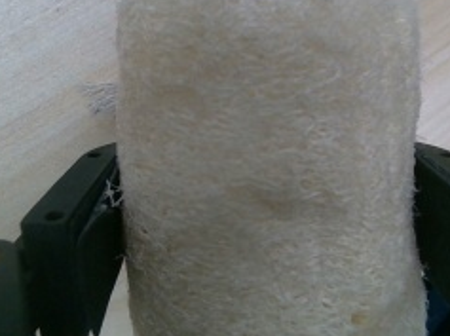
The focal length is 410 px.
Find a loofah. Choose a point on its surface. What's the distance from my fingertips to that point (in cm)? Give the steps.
Where the fingertips would meet: at (261, 169), depth ≈ 11.4 cm
Loofah: at (268, 171), depth ≈ 6.8 cm
Forward = object depth - fingertip depth = 6.8 - 11.4 = -4.6 cm
Right of the fingertips ≈ -0.3 cm
Down from the fingertips ≈ -0.3 cm
Total distance = √(forward² + right² + down²) = √((-4.6)² + (-0.3)² + (-0.3)²) = 4.6 cm
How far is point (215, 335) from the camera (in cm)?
7.3
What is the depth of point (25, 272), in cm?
6.5
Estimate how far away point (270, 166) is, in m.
0.068
